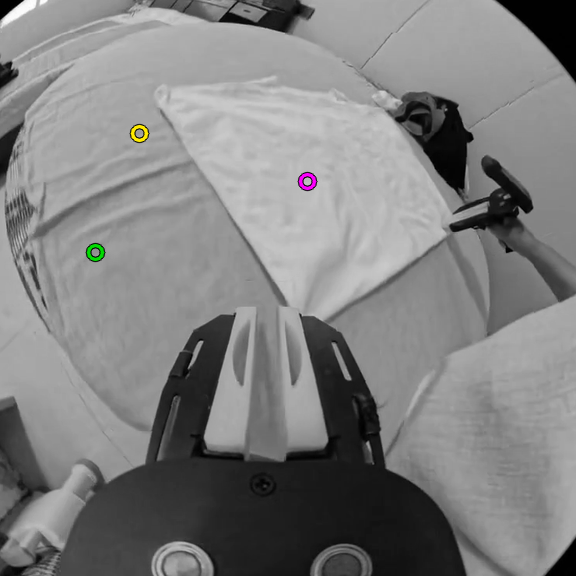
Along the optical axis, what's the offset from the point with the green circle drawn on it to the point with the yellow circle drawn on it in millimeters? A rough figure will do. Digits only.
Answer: 50
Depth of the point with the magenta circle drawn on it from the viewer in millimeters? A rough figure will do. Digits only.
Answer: 298
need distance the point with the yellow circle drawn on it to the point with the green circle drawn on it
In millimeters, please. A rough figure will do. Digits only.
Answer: 188
